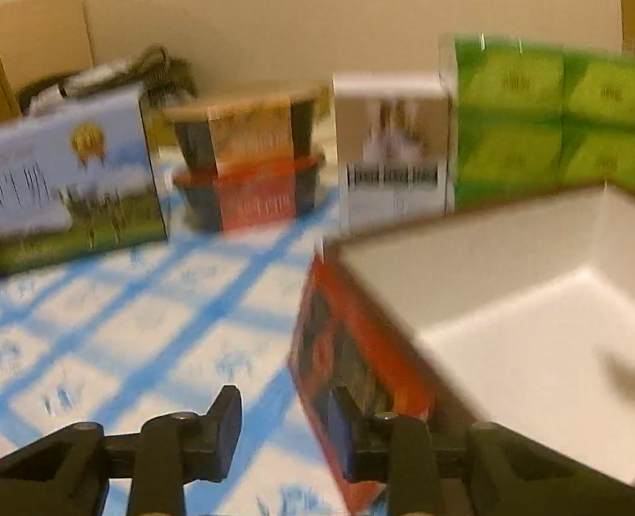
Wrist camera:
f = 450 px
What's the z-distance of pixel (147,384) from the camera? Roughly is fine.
Around 36 cm.
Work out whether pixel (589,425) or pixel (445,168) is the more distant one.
Pixel (445,168) sits farther back.
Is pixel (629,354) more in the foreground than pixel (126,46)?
Yep
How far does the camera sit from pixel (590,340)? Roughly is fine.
Somewhere near 37 cm.
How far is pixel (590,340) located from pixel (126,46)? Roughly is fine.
It comes to 153 cm.
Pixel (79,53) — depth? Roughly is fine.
About 132 cm.
